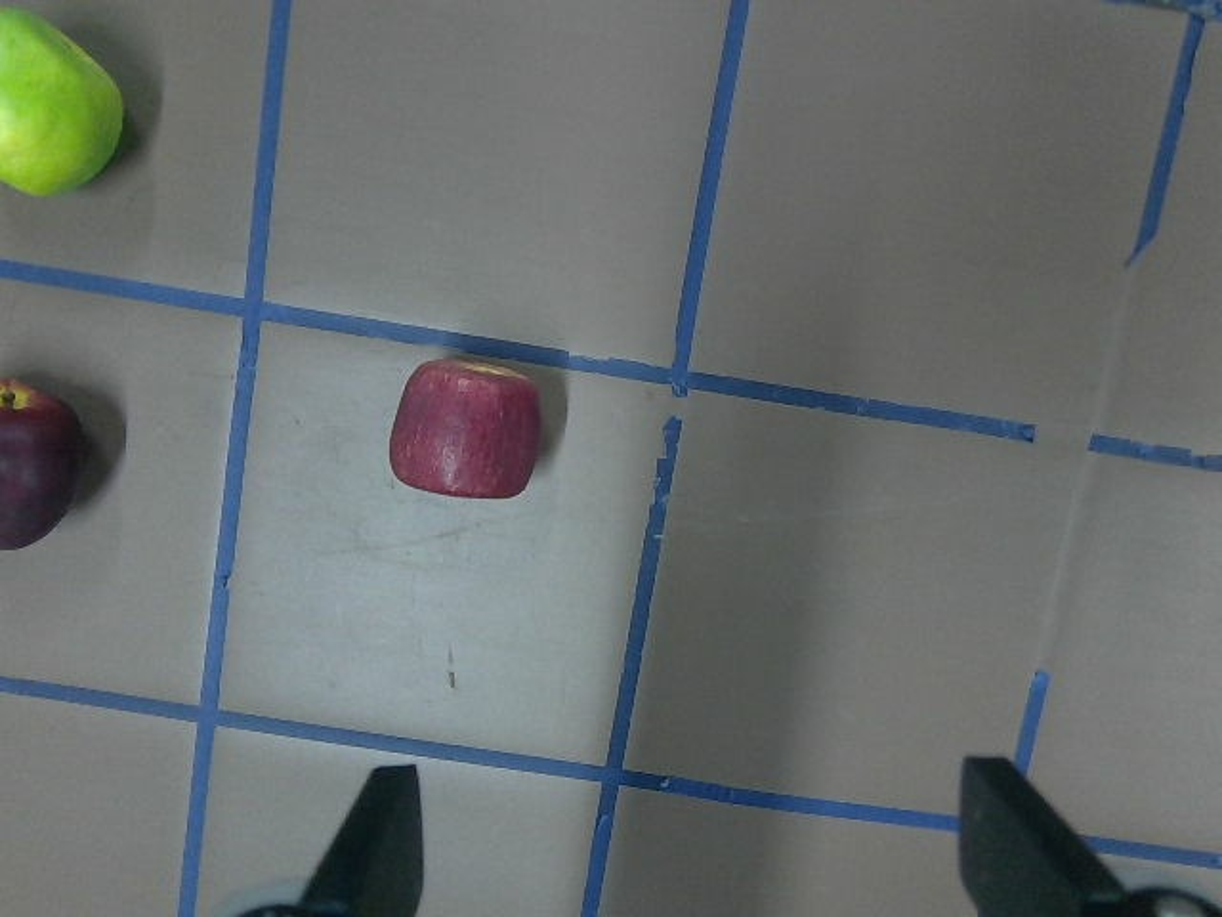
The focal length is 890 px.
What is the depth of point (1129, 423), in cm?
50.1
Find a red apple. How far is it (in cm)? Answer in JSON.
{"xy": [466, 428], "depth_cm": 43.2}
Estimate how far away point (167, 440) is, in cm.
50.0
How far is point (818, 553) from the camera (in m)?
0.510
